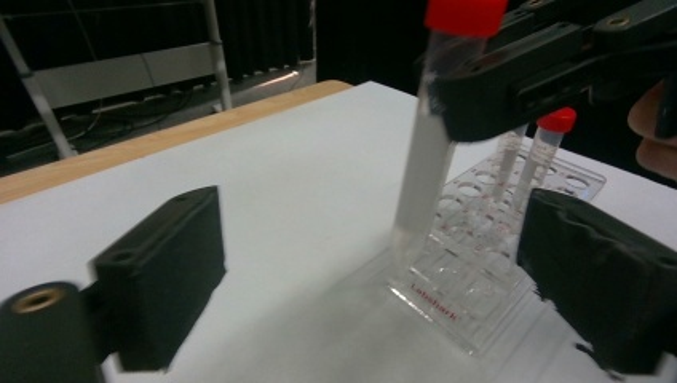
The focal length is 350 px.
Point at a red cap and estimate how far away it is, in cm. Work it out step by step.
Pixel: (463, 18)
Edge pixels: (427, 18), (502, 18)
Size in the image = 502 - 427 = 75 px
True size ≈ 2.1 cm
Distance = focal length × true size / size in the image = 350 × 2.1 / 75 = 9.8 cm
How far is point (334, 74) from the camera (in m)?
1.511
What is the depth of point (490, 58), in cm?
10.3
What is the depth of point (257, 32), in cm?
226.0
